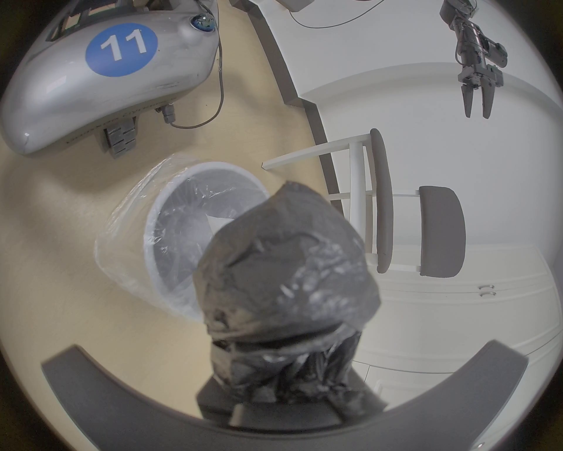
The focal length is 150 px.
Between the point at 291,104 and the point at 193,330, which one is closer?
the point at 193,330

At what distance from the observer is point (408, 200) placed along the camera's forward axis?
906 mm

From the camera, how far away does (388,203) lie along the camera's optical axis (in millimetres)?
294

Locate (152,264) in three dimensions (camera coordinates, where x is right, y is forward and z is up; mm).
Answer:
(-136, 128, -41)

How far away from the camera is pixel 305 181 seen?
919mm

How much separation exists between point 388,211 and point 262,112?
0.670 m

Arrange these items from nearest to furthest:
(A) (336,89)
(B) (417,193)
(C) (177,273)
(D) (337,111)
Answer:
(C) (177,273) → (B) (417,193) → (A) (336,89) → (D) (337,111)

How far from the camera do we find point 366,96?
68.0cm

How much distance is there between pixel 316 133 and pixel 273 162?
649 mm

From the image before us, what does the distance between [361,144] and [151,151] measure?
56.2 cm

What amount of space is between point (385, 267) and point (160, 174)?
1.859ft

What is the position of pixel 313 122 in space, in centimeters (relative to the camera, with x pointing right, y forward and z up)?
(22.7, 94.1, 73.1)

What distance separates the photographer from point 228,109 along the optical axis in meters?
0.457

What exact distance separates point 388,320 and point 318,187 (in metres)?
0.911

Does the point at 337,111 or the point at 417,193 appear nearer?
the point at 417,193

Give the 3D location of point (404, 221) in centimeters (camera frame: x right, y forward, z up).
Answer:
(96.4, 99.5, 3.9)

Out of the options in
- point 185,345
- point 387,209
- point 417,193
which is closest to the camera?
point 387,209

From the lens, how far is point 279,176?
0.707 metres

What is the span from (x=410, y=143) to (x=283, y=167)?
832mm

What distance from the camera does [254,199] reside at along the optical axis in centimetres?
28.1

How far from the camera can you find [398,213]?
992 mm

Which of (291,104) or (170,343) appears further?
(291,104)

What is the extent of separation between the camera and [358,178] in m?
0.356
